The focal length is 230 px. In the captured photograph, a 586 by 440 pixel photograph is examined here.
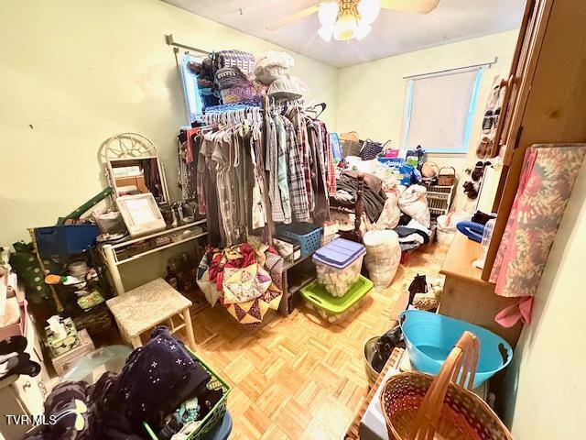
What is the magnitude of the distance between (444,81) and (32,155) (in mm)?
4576

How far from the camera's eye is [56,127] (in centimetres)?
163

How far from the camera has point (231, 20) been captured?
2357 millimetres

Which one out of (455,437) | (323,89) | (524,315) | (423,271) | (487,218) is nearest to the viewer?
(455,437)

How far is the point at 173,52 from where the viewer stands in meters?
2.10

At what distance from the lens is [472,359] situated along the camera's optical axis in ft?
1.97

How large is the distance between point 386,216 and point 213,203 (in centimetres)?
201

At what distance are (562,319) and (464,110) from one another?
3730 millimetres

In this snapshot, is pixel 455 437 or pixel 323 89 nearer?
pixel 455 437

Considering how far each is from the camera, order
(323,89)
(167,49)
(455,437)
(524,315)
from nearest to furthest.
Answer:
(455,437) < (524,315) < (167,49) < (323,89)

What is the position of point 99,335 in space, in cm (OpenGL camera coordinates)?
(-147, -87, -177)

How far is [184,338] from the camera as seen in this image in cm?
177

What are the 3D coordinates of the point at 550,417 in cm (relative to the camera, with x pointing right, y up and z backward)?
(56, -43, -51)

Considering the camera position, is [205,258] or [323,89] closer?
[205,258]

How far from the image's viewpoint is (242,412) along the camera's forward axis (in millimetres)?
1274

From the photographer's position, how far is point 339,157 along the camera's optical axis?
3307mm

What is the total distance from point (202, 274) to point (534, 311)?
1.85m

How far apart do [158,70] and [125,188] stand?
3.54ft

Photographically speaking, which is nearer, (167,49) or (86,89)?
(86,89)

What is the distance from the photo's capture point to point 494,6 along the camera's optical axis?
7.50 feet

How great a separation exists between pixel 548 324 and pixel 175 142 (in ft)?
8.66

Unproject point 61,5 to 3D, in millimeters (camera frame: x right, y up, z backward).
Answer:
(-1547, 1431, -1558)

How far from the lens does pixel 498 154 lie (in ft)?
3.84
